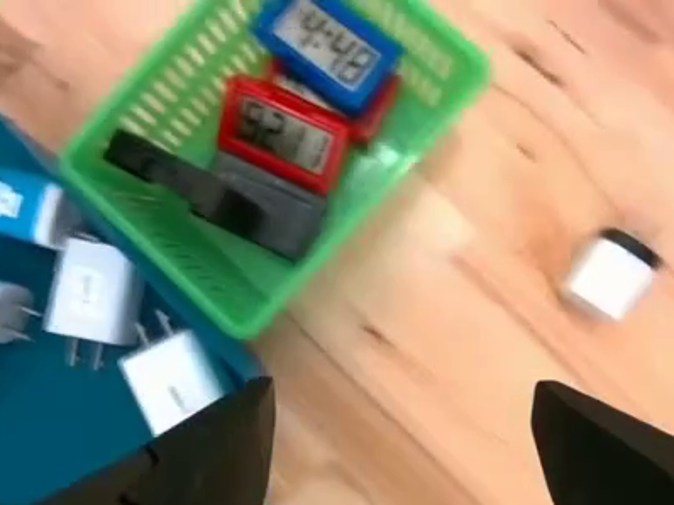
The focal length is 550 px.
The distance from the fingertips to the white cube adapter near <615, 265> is 17.7 centimetres.
